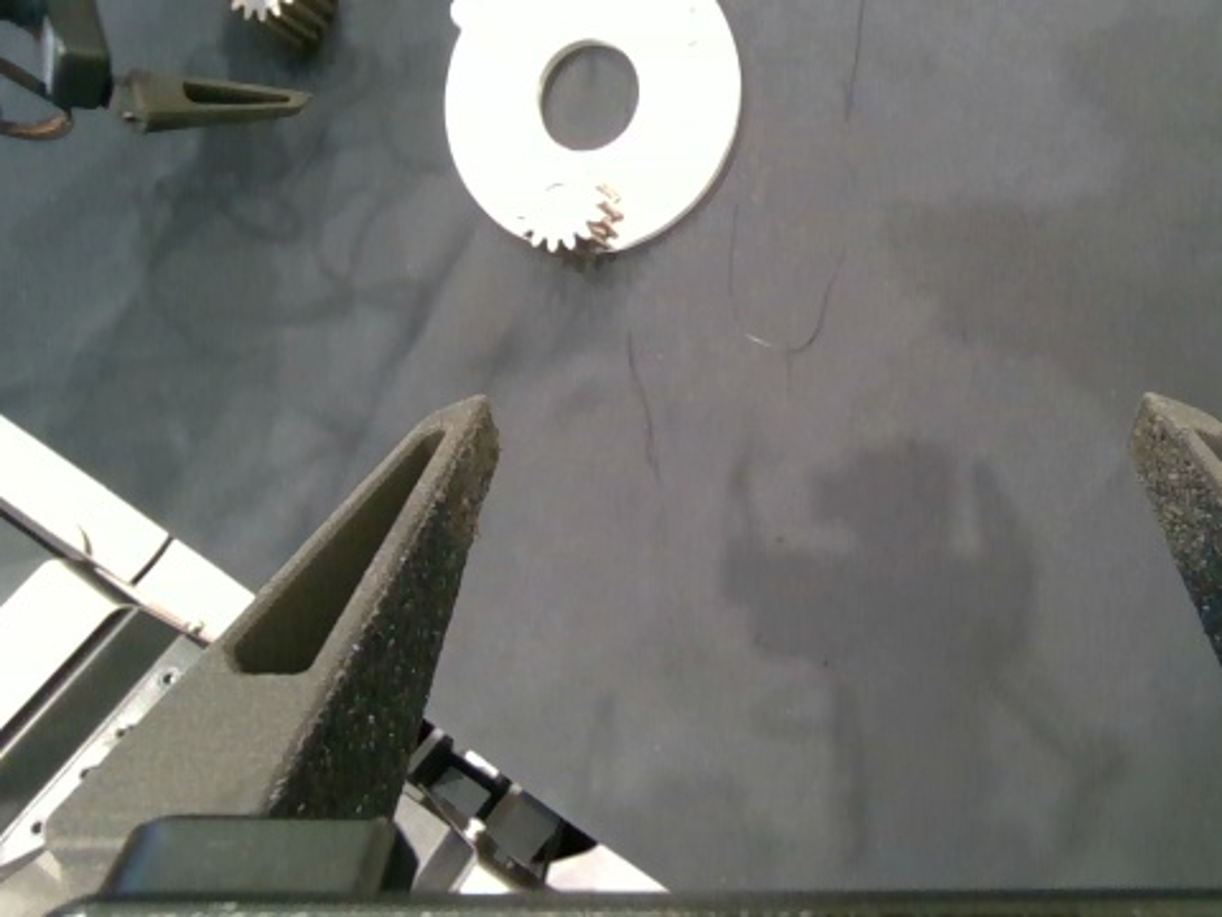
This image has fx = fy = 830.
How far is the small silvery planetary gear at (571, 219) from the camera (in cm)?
36.8
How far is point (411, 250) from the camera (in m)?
0.394
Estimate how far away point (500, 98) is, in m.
0.380
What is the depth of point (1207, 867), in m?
0.333
